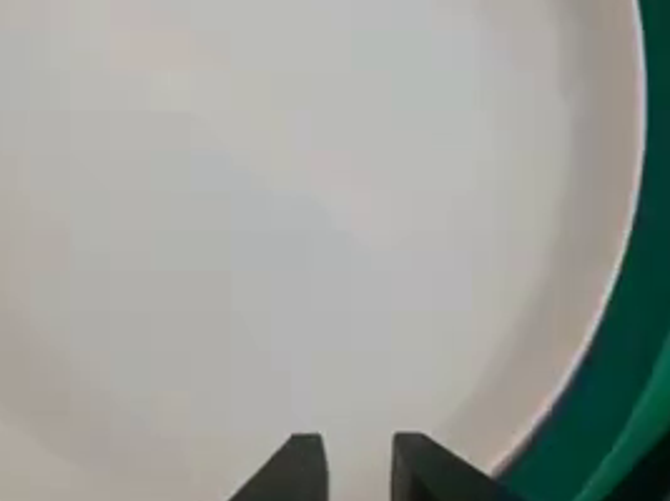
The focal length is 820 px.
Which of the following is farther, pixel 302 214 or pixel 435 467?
pixel 302 214

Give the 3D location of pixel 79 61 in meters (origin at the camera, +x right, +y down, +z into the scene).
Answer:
(-0.046, -0.034, 0.146)

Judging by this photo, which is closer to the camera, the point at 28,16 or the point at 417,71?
the point at 28,16

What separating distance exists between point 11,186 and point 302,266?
0.194 ft

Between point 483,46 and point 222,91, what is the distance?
63 mm

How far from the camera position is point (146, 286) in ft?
0.501

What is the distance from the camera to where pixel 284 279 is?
0.167 metres

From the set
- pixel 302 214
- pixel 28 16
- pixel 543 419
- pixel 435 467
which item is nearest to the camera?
pixel 435 467

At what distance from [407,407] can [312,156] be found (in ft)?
0.192

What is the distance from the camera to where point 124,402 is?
0.492ft

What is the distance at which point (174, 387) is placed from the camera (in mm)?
154

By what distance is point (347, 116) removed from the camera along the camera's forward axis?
0.173 meters

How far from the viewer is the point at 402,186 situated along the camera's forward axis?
7.10 inches

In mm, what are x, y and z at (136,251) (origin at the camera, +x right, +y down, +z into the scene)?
(-37, 0, 152)

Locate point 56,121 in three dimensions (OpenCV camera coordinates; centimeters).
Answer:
(-5.0, -2.3, 14.4)

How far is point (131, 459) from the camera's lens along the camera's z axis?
149 millimetres

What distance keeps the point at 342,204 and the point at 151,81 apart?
0.152 feet

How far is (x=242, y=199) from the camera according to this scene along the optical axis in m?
0.162

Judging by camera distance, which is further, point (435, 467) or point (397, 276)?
point (397, 276)

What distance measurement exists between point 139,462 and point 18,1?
3.35 inches

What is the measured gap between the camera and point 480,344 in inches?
7.51

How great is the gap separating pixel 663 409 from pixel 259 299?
0.549 feet

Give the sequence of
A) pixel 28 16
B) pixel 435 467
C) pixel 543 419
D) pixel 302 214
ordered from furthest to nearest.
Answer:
pixel 543 419, pixel 302 214, pixel 28 16, pixel 435 467
